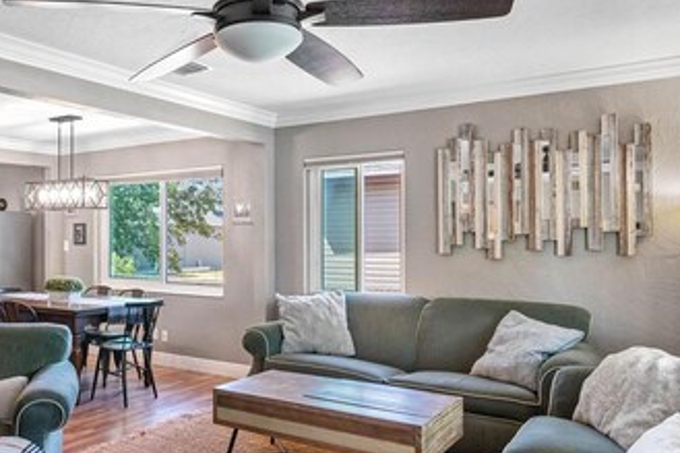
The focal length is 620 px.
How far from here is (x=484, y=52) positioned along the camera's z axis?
3.96m

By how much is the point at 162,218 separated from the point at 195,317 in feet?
3.89

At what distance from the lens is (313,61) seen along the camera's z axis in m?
2.65

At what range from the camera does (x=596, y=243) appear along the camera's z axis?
452 cm

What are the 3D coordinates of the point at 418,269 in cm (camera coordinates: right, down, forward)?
(60, 36, 517)

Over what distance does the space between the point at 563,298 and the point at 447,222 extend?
98cm

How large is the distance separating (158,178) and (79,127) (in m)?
0.96

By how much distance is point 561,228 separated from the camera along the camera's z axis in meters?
4.58

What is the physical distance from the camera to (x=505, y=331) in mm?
4174

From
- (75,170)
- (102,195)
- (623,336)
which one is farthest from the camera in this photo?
(75,170)

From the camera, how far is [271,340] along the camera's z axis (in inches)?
180

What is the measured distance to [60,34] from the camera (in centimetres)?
321

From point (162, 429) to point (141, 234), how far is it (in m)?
3.13

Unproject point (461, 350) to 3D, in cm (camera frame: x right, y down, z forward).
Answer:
(81, 86, 441)

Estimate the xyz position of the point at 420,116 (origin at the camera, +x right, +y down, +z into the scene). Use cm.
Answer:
(61, -86, 515)

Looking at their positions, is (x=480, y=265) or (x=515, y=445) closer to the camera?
(x=515, y=445)

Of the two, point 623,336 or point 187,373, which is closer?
point 623,336

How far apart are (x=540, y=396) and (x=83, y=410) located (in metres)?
3.20

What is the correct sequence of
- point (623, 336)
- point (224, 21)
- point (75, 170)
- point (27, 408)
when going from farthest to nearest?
point (75, 170)
point (623, 336)
point (27, 408)
point (224, 21)

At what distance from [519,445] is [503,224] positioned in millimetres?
2392

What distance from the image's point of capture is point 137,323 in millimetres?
5079

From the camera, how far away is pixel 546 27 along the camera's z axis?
355 cm

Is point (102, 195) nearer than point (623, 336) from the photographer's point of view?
No
